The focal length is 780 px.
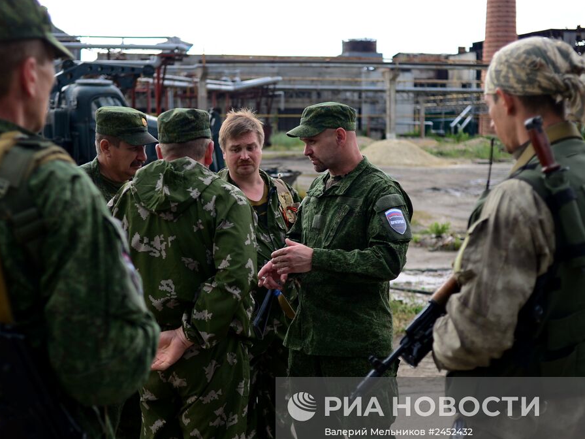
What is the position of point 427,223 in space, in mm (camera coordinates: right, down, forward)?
(2483, 78, 14519)

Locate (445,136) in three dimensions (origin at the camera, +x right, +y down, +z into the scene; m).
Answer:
(7.84, -4.23, 40.39)

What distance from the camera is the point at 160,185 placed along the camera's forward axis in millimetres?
3256

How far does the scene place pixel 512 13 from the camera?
36864mm

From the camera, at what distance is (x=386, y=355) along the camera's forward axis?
3735 mm

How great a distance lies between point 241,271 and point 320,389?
1005 millimetres

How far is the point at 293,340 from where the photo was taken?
385 cm

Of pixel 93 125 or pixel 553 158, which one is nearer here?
pixel 553 158

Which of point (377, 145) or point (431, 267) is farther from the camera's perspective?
point (377, 145)

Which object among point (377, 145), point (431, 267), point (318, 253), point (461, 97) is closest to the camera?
point (318, 253)

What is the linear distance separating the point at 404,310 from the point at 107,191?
160 inches

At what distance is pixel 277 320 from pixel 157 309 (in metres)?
1.22

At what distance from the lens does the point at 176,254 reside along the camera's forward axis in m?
3.24

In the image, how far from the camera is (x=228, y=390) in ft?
10.8

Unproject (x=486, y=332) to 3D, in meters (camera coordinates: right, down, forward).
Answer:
(0.54, 0.31, 2.19)

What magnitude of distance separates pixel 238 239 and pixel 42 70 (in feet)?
4.83

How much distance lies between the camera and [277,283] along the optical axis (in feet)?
12.4

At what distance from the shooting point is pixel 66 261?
5.61 feet

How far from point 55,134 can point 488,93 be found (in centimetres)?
919

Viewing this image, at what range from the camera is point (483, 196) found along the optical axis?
2.39 meters

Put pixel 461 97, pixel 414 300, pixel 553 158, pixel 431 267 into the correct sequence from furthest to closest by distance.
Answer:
pixel 461 97 > pixel 431 267 > pixel 414 300 > pixel 553 158

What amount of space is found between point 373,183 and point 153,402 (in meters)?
1.45

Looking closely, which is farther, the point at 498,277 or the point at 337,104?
the point at 337,104
